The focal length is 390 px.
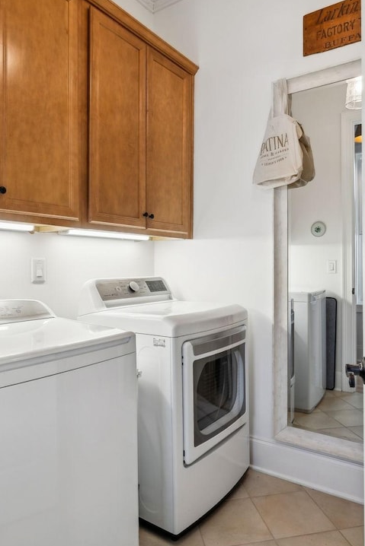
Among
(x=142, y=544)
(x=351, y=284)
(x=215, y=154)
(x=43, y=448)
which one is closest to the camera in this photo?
(x=43, y=448)

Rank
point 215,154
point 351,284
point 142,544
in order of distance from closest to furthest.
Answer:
point 142,544
point 351,284
point 215,154

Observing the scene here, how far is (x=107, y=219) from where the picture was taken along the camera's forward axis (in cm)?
192

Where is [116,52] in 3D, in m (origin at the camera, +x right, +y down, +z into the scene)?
(-0.33, -1.12, 1.94)

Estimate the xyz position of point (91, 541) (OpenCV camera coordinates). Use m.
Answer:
(-0.27, 0.81, 1.20)

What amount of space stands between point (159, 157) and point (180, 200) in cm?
31

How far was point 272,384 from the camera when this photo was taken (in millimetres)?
2214

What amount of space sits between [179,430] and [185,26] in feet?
8.21

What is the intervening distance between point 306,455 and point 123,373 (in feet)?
4.44

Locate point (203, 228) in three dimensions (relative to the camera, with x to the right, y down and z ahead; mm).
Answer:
(135, -291, 2498)

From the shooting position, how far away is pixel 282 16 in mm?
2151

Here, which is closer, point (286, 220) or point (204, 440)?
point (204, 440)

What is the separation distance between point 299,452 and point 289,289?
890 mm

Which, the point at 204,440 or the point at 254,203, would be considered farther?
the point at 254,203

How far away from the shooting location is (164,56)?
225cm

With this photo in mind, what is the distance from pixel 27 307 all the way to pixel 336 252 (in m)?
1.58

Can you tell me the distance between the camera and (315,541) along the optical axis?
167 centimetres

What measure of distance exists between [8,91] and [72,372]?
1115 millimetres

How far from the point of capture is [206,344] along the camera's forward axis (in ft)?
5.86

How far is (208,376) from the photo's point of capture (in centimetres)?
184

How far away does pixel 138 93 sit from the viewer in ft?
6.84

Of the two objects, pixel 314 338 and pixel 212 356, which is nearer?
pixel 212 356

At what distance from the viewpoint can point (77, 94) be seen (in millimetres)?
1761
